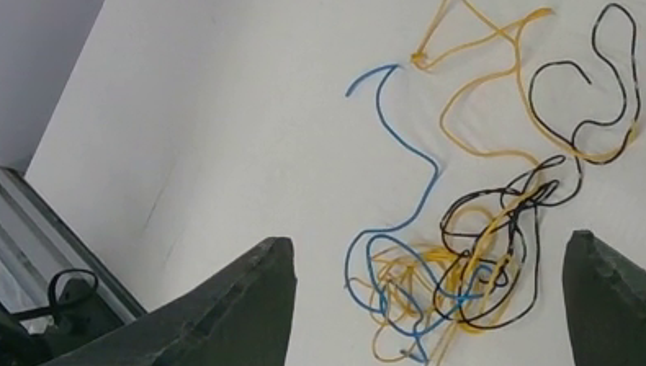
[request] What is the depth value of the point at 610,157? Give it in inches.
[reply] About 13.1 in.
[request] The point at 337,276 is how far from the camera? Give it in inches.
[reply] About 17.2 in.
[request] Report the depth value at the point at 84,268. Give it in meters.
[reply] About 0.623 m.
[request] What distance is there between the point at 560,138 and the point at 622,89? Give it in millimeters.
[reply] About 40 mm.
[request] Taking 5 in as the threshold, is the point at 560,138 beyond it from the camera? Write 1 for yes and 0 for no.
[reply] 1
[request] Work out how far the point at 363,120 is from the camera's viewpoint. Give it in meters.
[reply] About 0.450 m.
